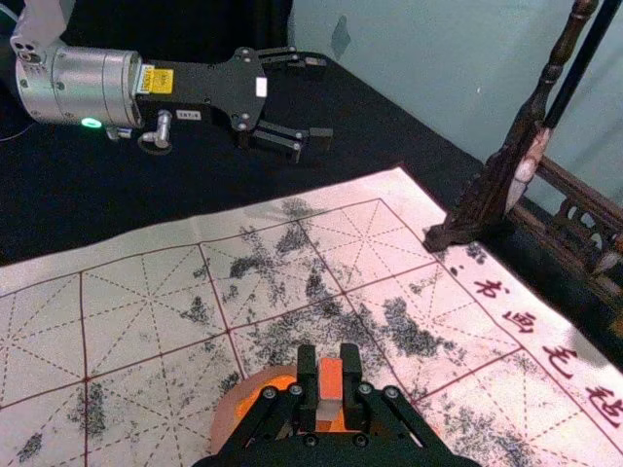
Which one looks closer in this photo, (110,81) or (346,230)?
(110,81)

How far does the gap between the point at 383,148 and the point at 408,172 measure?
0.06 metres

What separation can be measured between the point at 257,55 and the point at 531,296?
30.1 centimetres

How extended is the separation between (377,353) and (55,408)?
21.5cm

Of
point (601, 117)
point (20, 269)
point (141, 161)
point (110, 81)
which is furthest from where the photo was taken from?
point (141, 161)

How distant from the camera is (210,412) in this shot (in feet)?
0.80

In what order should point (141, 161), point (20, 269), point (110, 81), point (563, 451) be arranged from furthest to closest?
point (141, 161)
point (20, 269)
point (110, 81)
point (563, 451)

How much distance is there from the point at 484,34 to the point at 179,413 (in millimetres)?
480

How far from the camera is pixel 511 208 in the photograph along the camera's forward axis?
0.31m

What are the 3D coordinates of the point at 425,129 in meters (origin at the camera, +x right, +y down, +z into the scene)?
(0.161, -0.144, 0.529)

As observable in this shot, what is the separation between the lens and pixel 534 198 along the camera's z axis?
1.338 ft

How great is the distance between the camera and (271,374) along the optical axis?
0.25 metres

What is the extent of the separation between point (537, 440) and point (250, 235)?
26.7cm

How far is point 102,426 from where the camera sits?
9.23 inches

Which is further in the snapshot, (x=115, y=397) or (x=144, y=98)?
(x=144, y=98)

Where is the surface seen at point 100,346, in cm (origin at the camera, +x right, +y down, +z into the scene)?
(-14.9, 8.1, 27.2)

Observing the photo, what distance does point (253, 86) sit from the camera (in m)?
0.29

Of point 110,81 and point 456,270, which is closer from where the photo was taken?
point 110,81

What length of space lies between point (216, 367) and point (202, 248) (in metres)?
0.12

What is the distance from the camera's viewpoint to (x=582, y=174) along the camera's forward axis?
14.56 inches

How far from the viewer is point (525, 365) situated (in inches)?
10.72

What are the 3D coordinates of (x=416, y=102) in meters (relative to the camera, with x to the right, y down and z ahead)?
(0.155, -0.190, 0.553)

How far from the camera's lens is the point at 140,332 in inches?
11.14
